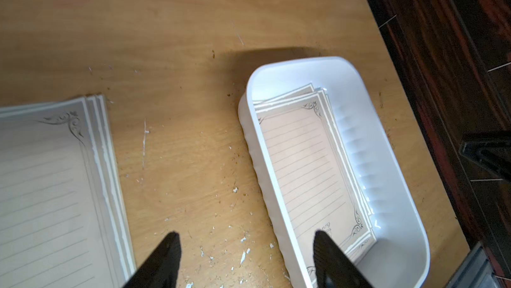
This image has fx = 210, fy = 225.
### To push the white storage box @ (393, 266) off the farther of the photo's left and right edges, which side of it do I poke, right or left?
right

### Was the camera aimed too far right to have the white storage box @ (393, 266) centred?
no

### Sliding the stationery paper @ (31, 244) straight sideways out of the frame, which way is the longer trip, left or right?
right

